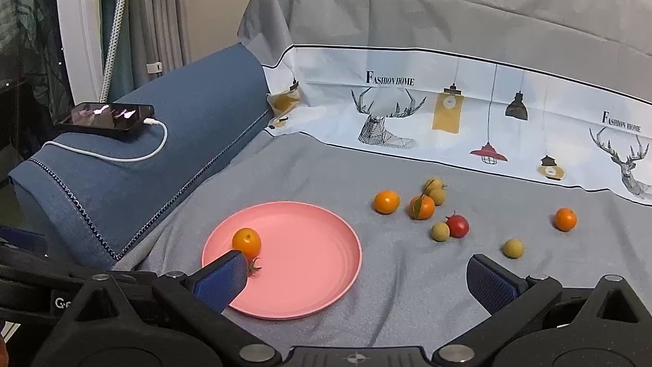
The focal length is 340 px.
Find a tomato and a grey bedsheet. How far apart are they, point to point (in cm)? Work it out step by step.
Tomato: pixel (246, 240), depth ≈ 39.8 cm
Grey bedsheet: pixel (409, 296), depth ≈ 37.6 cm
Gap across the image ≈ 20.7 cm
Depth gap = 39.8 - 37.6 = 2.2 cm
Total distance = sqrt(gap across the image^2 + depth gap^2) = sqrt(20.7^2 + 2.2^2) = 20.8 cm
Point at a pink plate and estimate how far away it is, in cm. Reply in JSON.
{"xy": [309, 259], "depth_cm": 42.1}
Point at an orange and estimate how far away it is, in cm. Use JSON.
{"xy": [565, 220], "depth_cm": 47.5}
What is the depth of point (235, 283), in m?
0.12
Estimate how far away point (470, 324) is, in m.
0.34
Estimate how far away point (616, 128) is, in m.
0.66
